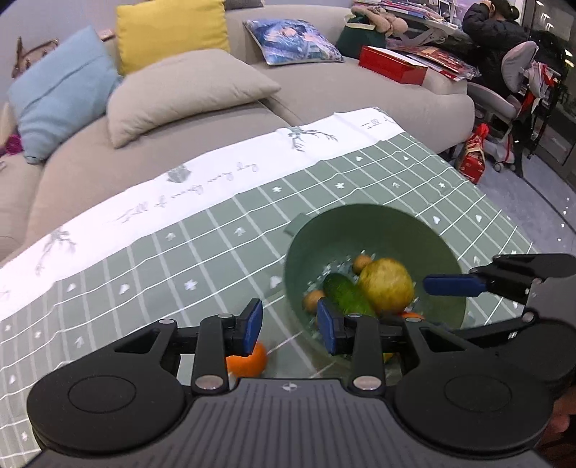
Tell me how far into the scene the green colander bowl near [360, 211] sits, measured from the camera. (Unit: inches) Number only.
12.2

Tell me how far into the scene the red box near [392, 66] sits, measured from the camera. (Unit: inches) Number only.
31.9

Tell me how far into the scene the point at [153, 365] sits, measured from the camera. (Unit: inches) Number only.
2.4

Tell me how far into the scene the point at [271, 106] sits, measured from the camera. (Unit: inches) Number only.
27.0

Tell me how far into the scene the point at [393, 201] sits, measured from the camera. (Unit: inches) Number only.
16.7

